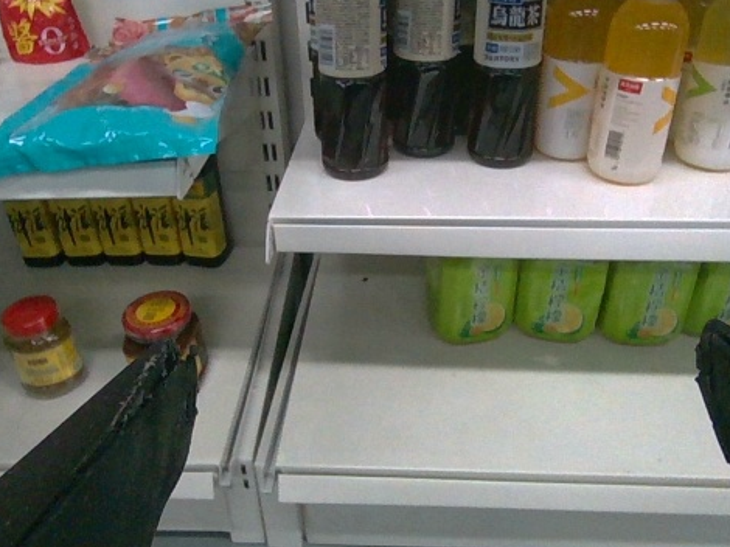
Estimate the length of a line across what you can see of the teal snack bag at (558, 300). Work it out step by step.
True span ≈ 9.7 cm
Edge pixels: (516, 299), (600, 301)
Apparent span = √((600 − 516)² + (301 − 299)²) = 84 px
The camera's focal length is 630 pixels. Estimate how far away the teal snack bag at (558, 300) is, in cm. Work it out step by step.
Depth = focal length × true span ÷ apparent span = 630 × 9.7 ÷ 84 = 72.8 cm
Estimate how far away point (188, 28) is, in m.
0.69
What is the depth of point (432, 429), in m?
0.66
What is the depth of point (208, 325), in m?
0.80
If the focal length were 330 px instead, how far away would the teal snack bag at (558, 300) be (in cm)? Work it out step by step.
Depth = focal length × true span ÷ apparent span = 330 × 9.7 ÷ 84 = 38.1 cm
